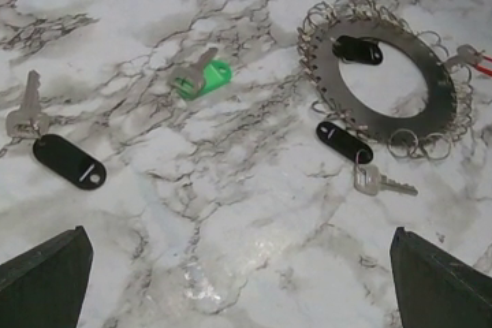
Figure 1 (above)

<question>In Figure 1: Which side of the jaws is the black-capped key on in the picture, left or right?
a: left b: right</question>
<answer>a</answer>
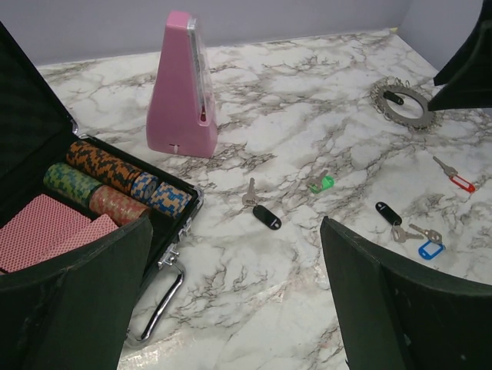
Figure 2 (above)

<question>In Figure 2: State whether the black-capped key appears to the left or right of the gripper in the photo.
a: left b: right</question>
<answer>b</answer>
